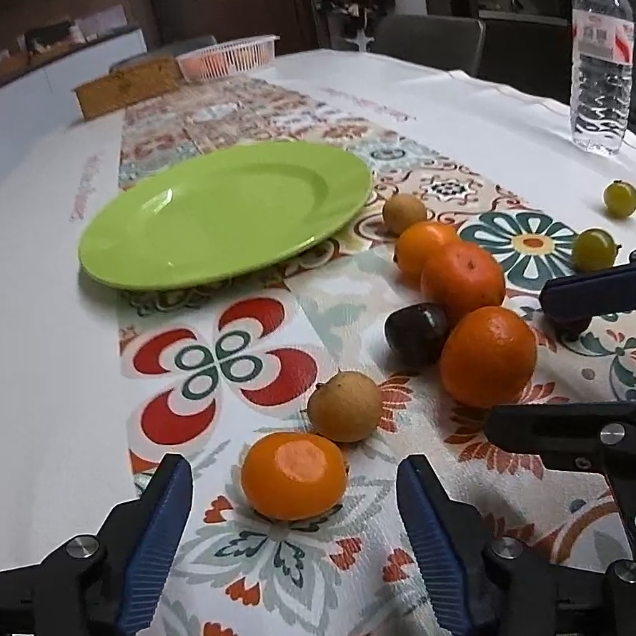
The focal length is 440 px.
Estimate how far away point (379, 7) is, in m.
1.66
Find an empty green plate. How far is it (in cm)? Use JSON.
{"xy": [226, 211], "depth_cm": 31.5}
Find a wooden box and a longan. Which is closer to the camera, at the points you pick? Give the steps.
Wooden box: pixel (123, 90), depth: about 86.4 cm
Longan: pixel (346, 406), depth: about 15.3 cm
Compare the depths: 15.3 < 86.4
Closer to the camera: longan
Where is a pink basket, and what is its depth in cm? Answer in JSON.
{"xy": [226, 58], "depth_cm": 85.5}
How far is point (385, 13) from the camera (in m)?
1.69
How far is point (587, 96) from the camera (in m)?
0.31
